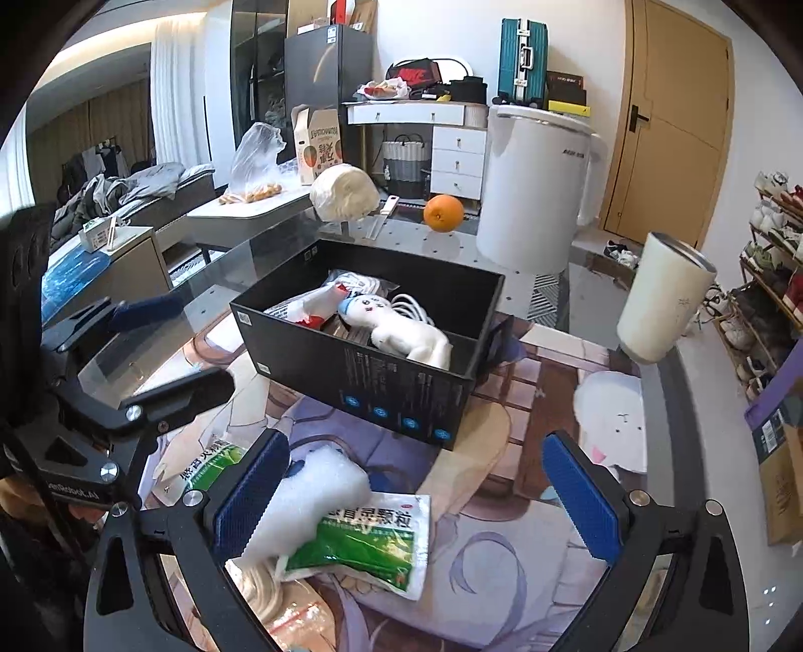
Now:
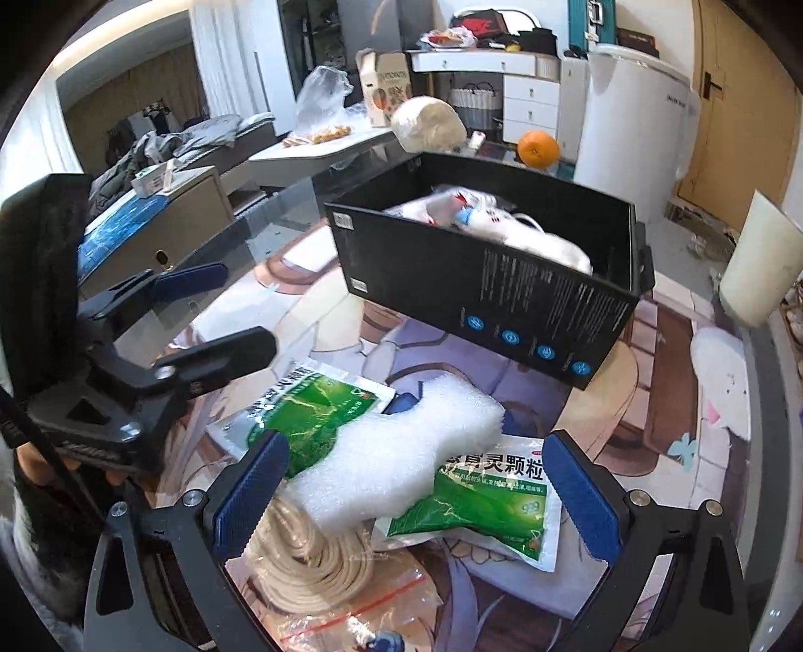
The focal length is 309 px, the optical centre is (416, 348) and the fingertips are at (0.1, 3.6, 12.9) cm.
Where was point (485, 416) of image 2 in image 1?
[352, 480]
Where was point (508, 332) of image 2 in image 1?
[378, 408]
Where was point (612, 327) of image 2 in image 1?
[455, 402]
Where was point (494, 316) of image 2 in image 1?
[364, 396]
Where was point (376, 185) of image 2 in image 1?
[273, 278]
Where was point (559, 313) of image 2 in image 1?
[410, 394]
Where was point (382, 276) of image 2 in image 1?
[278, 363]
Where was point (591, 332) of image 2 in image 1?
[440, 407]
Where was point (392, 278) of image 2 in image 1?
[285, 365]
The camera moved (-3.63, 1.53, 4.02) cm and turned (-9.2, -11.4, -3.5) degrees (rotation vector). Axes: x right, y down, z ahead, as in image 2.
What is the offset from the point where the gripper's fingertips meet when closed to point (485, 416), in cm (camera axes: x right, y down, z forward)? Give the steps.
In image 1: (352, 480)
Lens distortion: too large to triangulate
Depth by eye ~ 12.8 cm
Right of the camera ~ 3.0 cm
Down from the camera ~ 2.9 cm
Offset = (right, down, depth) - fingertips = (3.0, 2.9, 12.8) - (0.1, 3.6, 12.9) = (2.9, -0.7, -0.1) cm
Between the fingers? maybe
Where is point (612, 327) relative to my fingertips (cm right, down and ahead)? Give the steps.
In image 1: (455, 402)
Lens distortion: too large to triangulate
Depth by eye ~ 12.0 cm
Right of the camera ~ 8.9 cm
Down from the camera ~ -1.0 cm
Offset = (right, down, depth) - fingertips = (8.9, -1.0, 12.0) - (0.1, 3.6, 12.9) = (8.8, -4.6, -0.9) cm
Between the fingers? no
